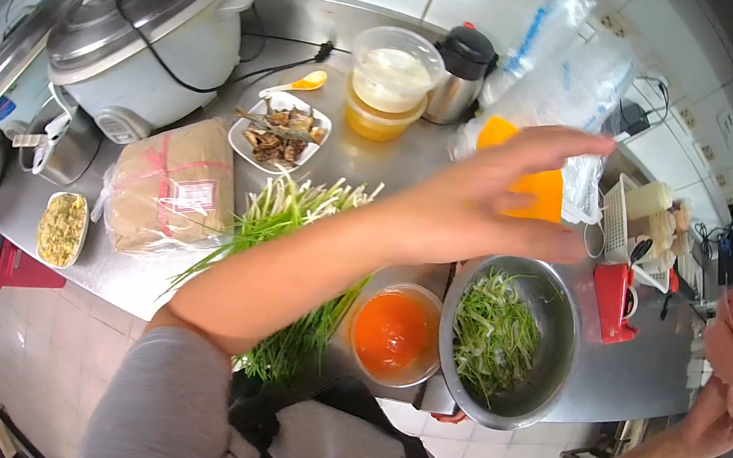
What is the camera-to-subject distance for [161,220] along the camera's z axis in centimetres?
38.1

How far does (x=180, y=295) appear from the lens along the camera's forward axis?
8.79 inches

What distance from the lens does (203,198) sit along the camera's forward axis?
0.404 metres

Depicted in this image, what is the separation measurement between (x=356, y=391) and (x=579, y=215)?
22.23 inches

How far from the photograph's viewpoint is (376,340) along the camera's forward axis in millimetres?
467

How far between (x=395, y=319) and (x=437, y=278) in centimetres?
10.4

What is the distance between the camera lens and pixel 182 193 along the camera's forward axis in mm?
394

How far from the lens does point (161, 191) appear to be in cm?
38.1

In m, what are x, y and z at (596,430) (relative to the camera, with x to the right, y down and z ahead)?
(1.736, 1.382, 1.360)

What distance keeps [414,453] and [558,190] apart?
390mm

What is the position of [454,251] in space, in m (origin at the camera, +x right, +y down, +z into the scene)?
(0.045, 0.011, 0.152)

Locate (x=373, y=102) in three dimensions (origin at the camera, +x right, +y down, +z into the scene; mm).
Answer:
(12, -207, 466)

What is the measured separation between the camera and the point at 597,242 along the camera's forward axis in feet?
2.102

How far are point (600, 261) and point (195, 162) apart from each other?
936 mm

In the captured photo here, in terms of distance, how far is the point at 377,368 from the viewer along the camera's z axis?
462mm

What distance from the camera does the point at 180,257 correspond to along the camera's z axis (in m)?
0.445
